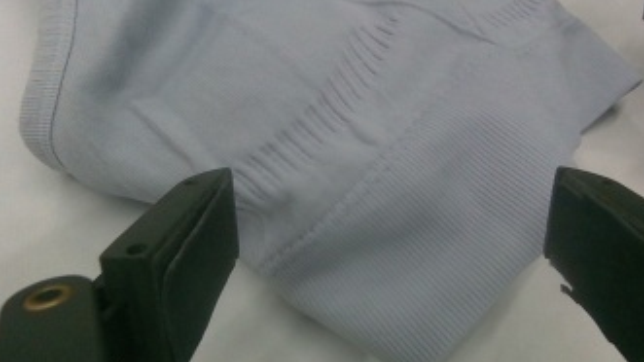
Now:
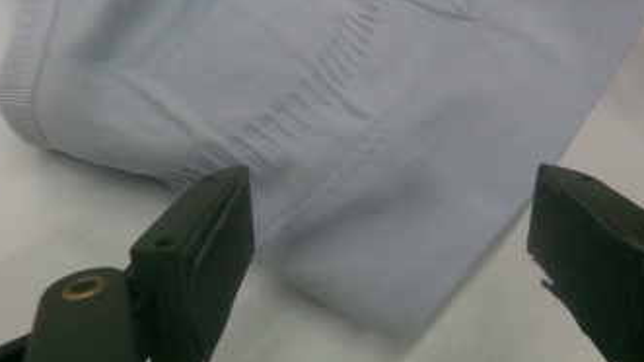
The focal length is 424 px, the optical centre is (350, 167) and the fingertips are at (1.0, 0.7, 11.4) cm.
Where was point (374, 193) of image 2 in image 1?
[384, 225]
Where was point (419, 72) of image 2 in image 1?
[435, 93]
